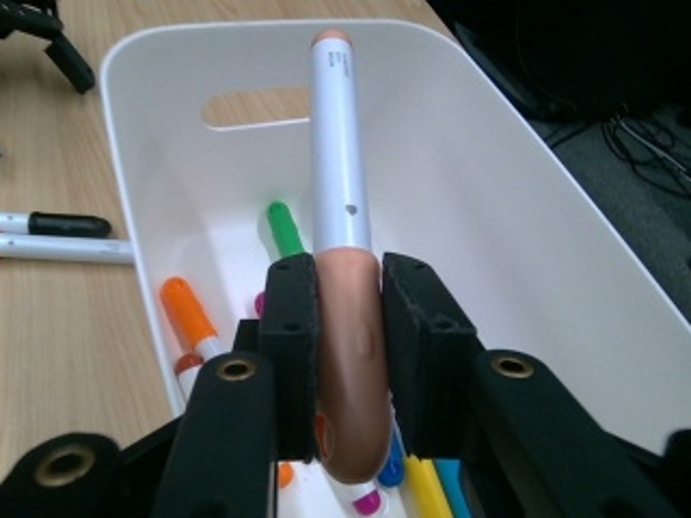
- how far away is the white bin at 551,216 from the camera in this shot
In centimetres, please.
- Depth: 22.6 centimetres.
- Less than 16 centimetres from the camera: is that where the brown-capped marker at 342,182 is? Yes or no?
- yes
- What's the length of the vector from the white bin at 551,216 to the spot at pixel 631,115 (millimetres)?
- That's roughly 1859 millimetres.
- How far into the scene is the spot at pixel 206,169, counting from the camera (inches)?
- Its depth is about 10.8 inches.
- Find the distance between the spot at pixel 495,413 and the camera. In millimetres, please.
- It's 62 millimetres away.
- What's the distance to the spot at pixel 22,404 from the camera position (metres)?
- The camera is 0.235 metres from the spot at pixel 22,404.
